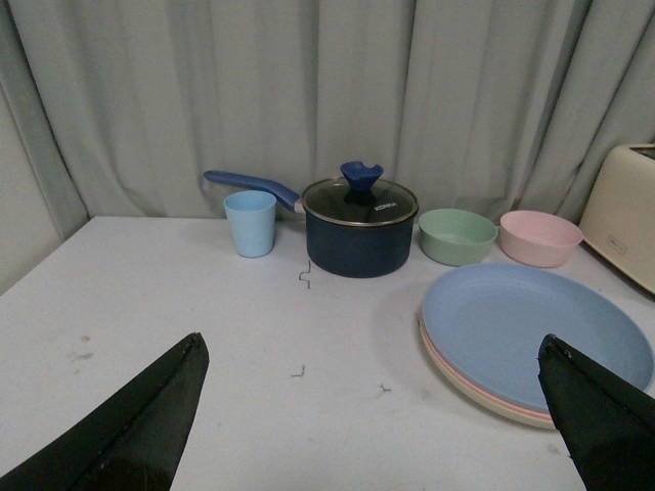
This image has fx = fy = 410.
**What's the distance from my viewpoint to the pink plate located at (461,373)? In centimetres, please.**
38.9 cm

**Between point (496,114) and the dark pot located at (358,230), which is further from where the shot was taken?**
point (496,114)

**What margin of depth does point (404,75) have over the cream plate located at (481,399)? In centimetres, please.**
19.3 cm

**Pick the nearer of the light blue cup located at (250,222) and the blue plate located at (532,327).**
the blue plate

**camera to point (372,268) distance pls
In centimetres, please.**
57.2 cm

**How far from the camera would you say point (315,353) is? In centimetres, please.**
45.0 cm

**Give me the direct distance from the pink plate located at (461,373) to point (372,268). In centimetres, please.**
21.5 cm

